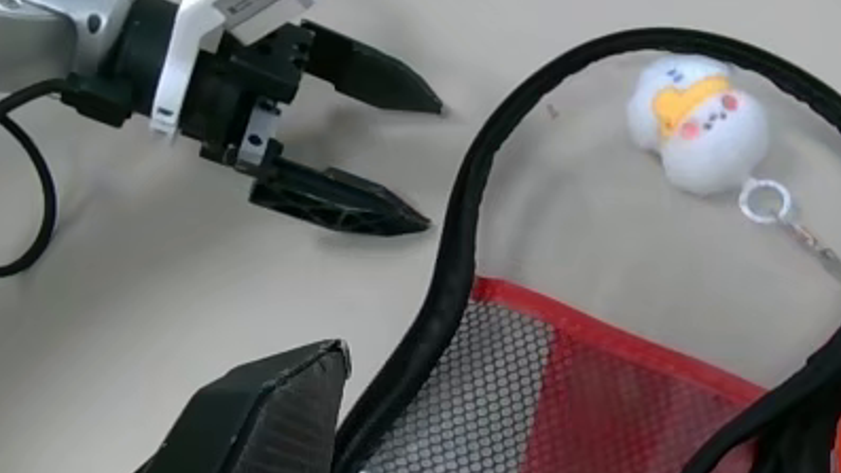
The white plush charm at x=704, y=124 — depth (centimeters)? The depth is 35.2 cm.
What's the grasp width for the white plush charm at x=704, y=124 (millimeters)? The white plush charm at x=704, y=124: about 41 mm.
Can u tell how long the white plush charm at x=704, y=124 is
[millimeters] Around 66 mm long.
